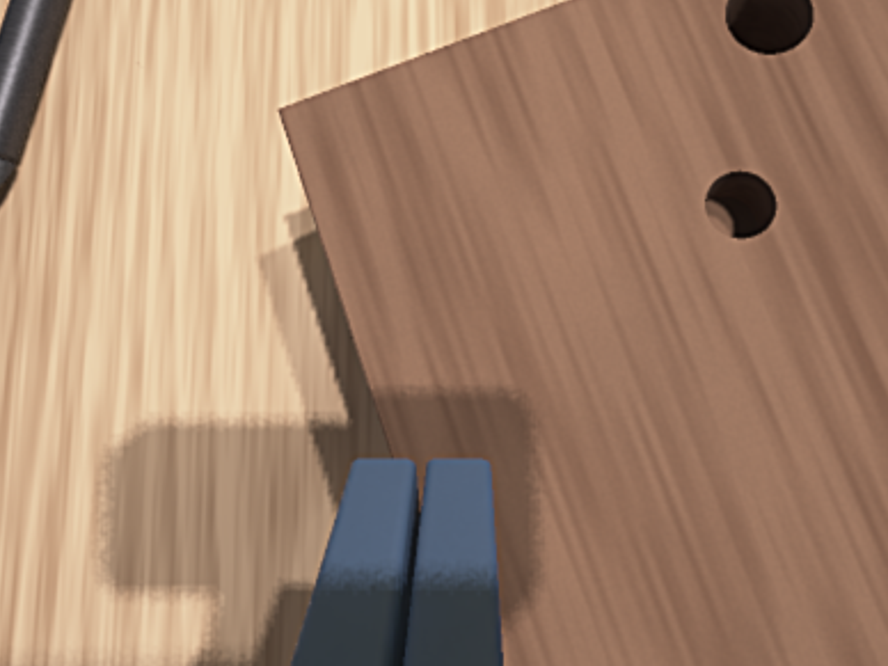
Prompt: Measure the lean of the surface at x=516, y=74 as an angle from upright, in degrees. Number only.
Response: 90

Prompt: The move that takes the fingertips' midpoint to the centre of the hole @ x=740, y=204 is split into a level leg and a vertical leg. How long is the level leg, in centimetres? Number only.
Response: 6

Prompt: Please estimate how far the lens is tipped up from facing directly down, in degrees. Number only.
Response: 11

